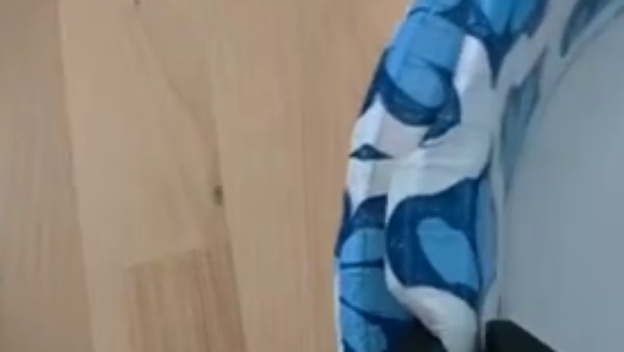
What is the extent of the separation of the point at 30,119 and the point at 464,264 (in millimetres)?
185

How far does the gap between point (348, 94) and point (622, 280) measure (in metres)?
0.10

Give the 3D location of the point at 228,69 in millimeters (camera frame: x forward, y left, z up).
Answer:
(225, 24, 31)

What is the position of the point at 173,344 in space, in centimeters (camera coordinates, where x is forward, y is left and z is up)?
(21.1, 3.8, -4.7)

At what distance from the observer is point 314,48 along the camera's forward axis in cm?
21.7

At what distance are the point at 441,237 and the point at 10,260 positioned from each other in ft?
0.57

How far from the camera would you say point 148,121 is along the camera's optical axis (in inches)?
9.06

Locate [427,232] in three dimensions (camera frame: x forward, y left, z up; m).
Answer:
(0.100, -0.016, -0.008)

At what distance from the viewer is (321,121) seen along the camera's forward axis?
0.21 metres

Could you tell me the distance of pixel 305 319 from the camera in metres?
0.20

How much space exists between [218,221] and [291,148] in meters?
0.03

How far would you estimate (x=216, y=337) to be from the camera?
0.678ft

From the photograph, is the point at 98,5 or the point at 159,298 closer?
the point at 159,298

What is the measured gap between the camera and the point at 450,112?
0.10 m

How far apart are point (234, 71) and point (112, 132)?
43 mm

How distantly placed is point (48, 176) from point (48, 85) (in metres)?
0.03

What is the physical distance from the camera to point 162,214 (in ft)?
0.73

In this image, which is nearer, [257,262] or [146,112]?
[257,262]

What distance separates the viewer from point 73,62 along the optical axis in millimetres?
245

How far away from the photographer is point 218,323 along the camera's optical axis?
0.680 ft
